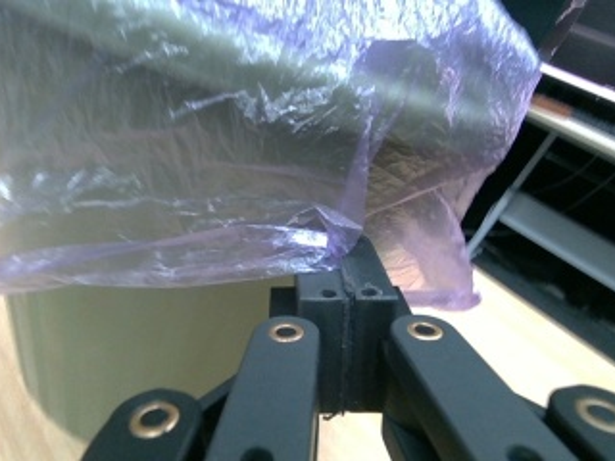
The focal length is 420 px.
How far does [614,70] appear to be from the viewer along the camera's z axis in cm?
152.0

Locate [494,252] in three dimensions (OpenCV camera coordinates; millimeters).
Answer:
(901, 107, 2042)

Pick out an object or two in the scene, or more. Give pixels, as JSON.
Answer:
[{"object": "bin wall", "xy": [133, 354]}, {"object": "bag film", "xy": [337, 231]}]

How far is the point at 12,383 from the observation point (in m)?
0.20

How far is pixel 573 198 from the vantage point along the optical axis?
1.76 m

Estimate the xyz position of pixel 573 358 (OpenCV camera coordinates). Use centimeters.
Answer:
(25.7, 12.4, 41.1)

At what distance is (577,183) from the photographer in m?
1.74

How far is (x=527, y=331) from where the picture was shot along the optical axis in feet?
1.38

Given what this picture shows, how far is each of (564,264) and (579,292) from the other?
0.466ft

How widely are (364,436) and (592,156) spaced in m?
1.84

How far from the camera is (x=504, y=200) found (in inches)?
71.38

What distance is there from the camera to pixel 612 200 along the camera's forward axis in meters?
1.70

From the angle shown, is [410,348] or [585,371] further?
[585,371]

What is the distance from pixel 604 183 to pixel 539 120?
1.806 ft

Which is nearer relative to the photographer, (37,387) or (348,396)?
(348,396)

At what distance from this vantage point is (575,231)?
69.16 inches

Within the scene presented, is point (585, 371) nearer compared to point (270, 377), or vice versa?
point (270, 377)
